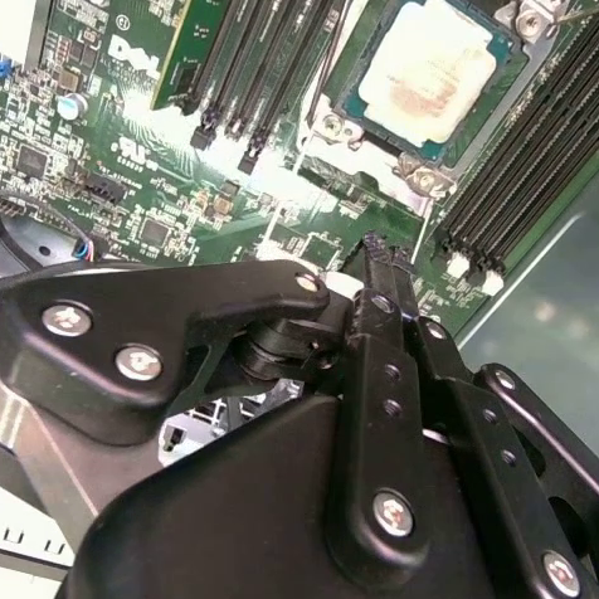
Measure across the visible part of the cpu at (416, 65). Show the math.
Actual span ≈ 4.4 cm
Edge pixels: (380, 44), (475, 101)
Apparent span = √((475 - 380)² + (101 - 44)²) = 111 px
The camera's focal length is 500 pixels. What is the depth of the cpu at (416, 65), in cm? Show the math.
Depth = focal length · actual span / apparent span = 500 · 4.4 / 111 = 19.8 cm
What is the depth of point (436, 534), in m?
0.071
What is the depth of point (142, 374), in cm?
6.8
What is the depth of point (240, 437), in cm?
7.1
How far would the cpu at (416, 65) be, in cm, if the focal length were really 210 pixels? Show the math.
Depth = focal length · actual span / apparent span = 210 · 4.4 / 111 = 8.3 cm
